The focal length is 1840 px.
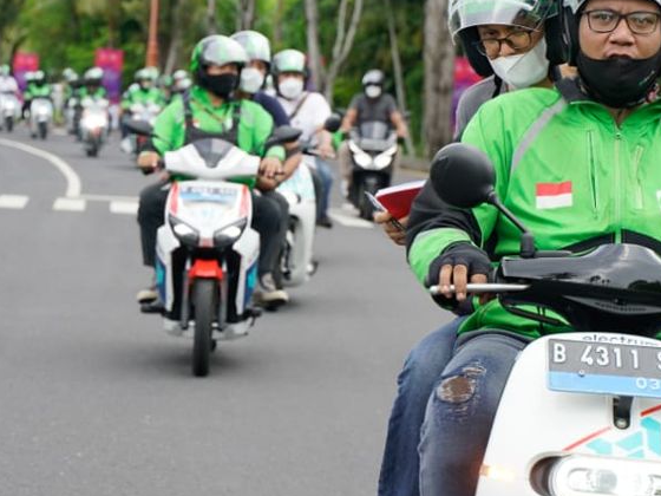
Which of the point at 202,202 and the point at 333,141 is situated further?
the point at 333,141

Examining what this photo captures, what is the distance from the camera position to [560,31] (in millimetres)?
4171

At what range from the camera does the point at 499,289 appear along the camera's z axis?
3.60 metres

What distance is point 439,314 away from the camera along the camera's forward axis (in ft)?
40.3

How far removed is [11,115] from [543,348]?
4750 cm

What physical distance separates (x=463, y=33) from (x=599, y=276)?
169 cm

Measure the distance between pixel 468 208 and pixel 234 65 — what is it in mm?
6247

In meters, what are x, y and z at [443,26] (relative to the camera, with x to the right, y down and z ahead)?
(2.36, -4.63, 38.42)

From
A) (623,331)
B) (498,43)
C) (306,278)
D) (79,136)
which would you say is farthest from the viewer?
(79,136)

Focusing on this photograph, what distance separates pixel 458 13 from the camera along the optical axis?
16.5 ft

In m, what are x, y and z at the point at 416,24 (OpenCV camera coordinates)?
(2.32, -6.06, 49.79)

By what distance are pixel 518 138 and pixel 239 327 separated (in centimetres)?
569

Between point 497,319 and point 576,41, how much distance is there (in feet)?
2.05

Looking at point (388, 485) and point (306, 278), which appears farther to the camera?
point (306, 278)

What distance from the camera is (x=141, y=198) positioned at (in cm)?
975

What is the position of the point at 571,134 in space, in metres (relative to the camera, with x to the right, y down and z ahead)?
(0.53, -0.25, 4.00)

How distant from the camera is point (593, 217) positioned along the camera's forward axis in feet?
12.8

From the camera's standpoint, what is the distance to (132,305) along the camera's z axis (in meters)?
12.6

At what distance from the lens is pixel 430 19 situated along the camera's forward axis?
37.7 m

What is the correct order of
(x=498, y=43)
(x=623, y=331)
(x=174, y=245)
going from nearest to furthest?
(x=623, y=331)
(x=498, y=43)
(x=174, y=245)

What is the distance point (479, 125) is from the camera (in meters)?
4.05

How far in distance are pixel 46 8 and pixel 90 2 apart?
5.20 meters

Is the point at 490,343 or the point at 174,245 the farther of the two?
the point at 174,245
